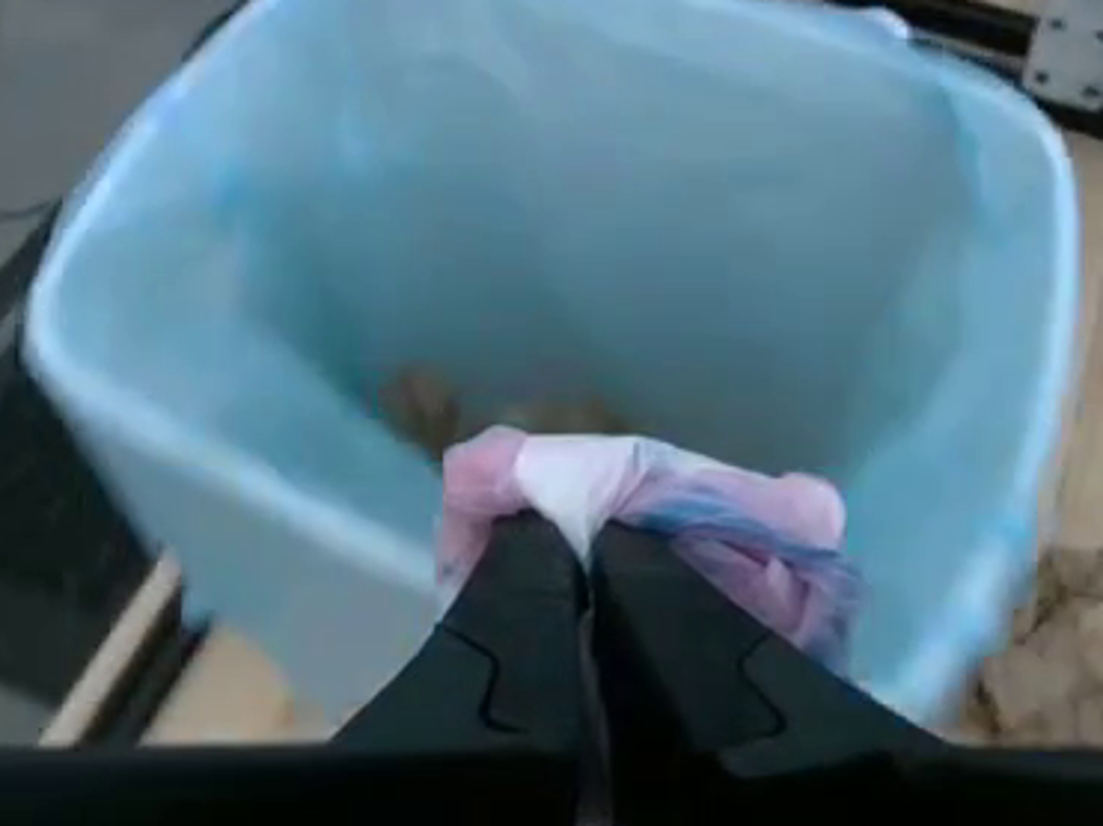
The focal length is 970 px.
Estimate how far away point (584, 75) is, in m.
0.268
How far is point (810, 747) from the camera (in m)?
0.057
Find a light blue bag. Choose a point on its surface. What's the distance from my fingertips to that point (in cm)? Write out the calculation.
Where the fingertips would meet: pixel (587, 560), depth ≈ 11.0 cm
Light blue bag: pixel (521, 179), depth ≈ 29.4 cm
Ahead = object depth − fingertip depth = 29.4 − 11.0 = 18.4 cm
Right of the fingertips ≈ -0.3 cm
Down from the fingertips ≈ -8.4 cm
Straight-line distance = √(ahead² + right² + down²) = √(18.4² + (-0.3)² + (-8.4)²) = 20.2 cm
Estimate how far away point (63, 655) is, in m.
0.699
